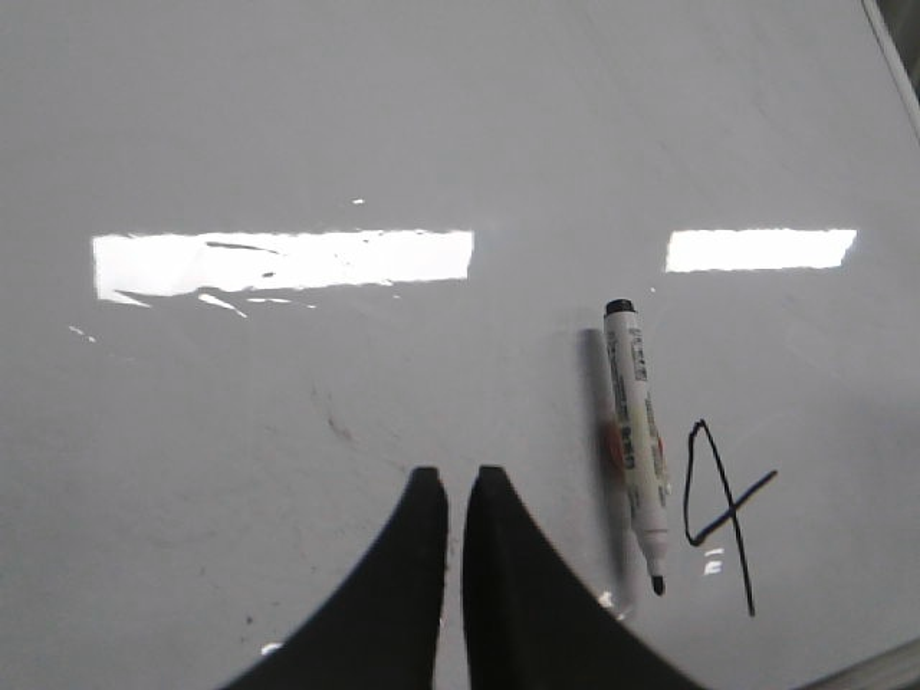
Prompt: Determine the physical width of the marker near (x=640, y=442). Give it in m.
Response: It measures about 0.016 m.

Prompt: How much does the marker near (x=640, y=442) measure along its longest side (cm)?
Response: around 12.8 cm

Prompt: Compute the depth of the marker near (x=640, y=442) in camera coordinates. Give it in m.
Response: Somewhere near 0.305 m.

